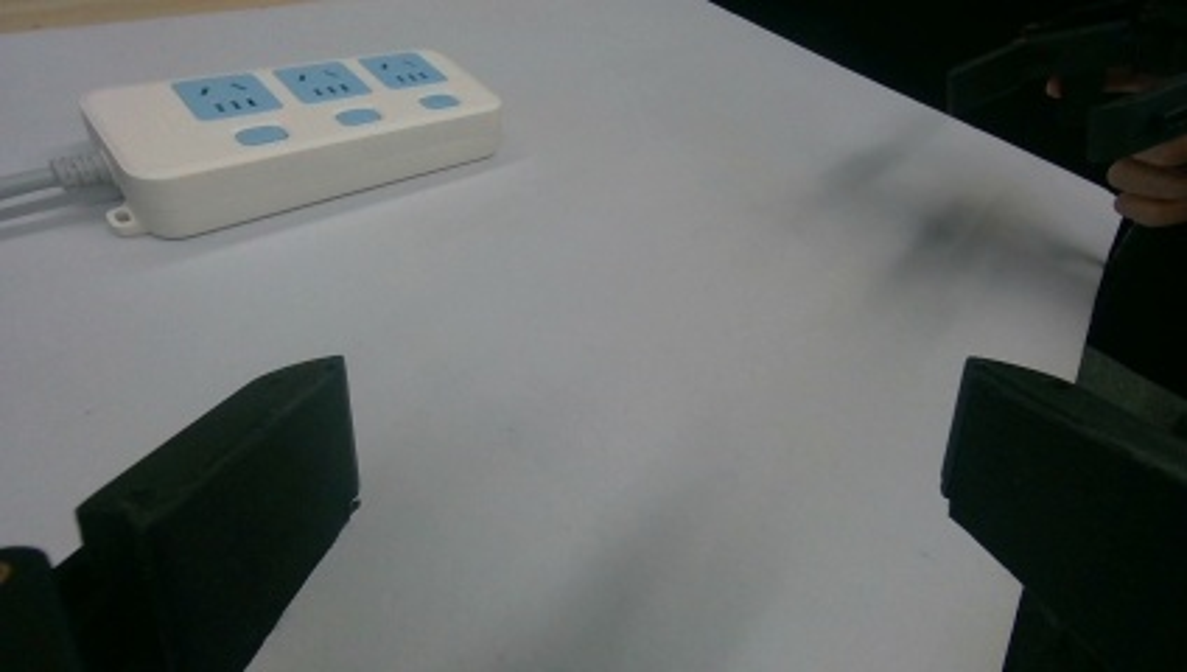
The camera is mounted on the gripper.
### What does the power strip at 233,147 measure lengthwise, in mm? Answer in JSON.
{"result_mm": 163}

